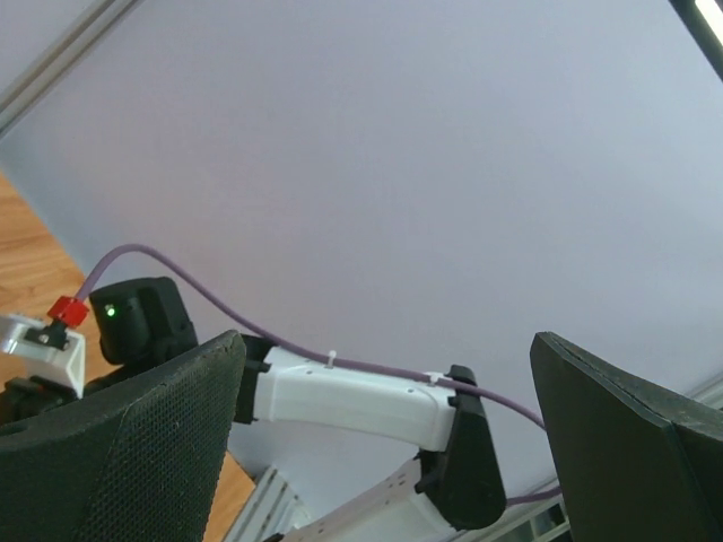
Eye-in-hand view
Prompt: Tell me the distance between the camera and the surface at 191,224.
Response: 81.1 centimetres

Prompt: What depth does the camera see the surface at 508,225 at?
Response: 73.8 centimetres

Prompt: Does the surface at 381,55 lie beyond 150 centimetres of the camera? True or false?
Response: false

